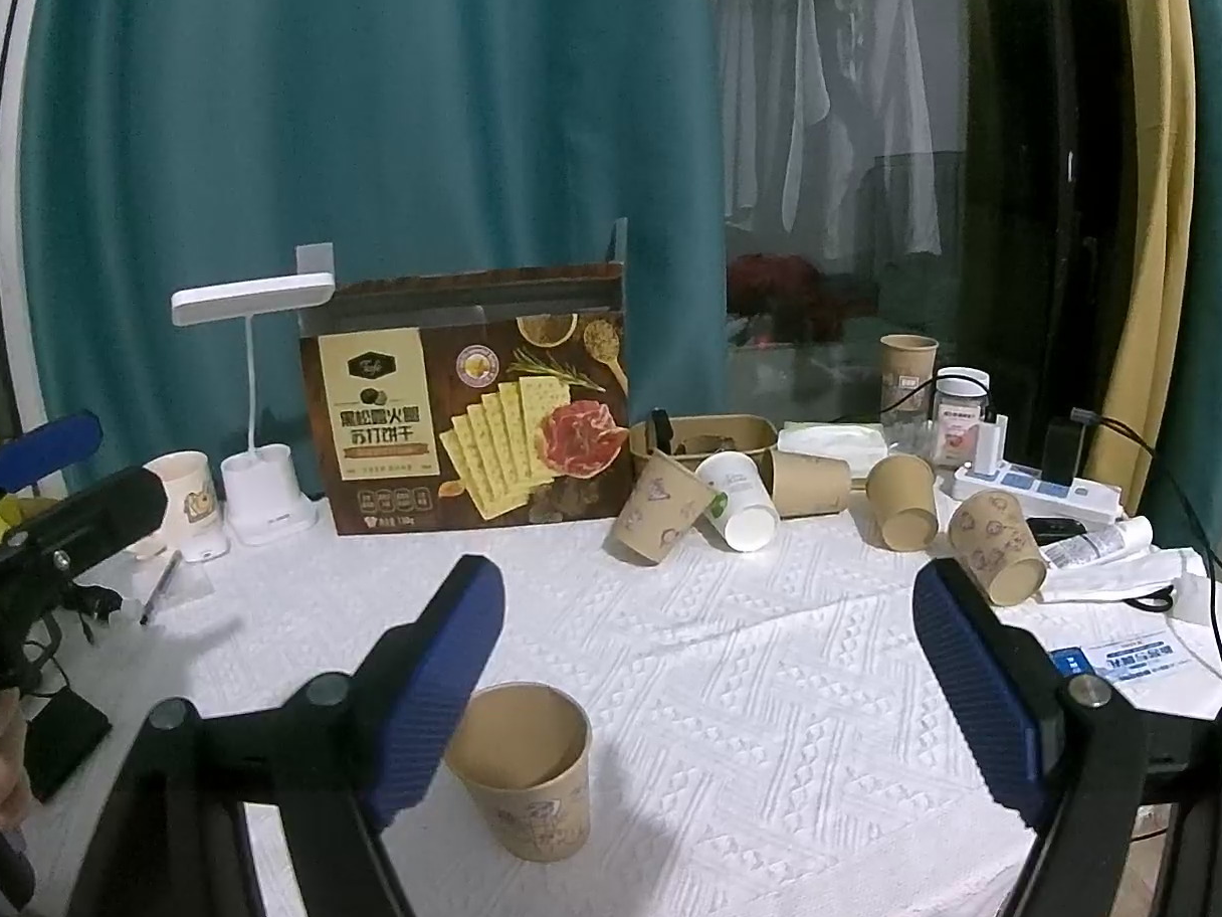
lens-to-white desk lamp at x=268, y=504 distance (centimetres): 56
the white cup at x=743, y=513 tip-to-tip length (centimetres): 10
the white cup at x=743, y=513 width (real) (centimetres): 6
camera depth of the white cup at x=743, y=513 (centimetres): 56
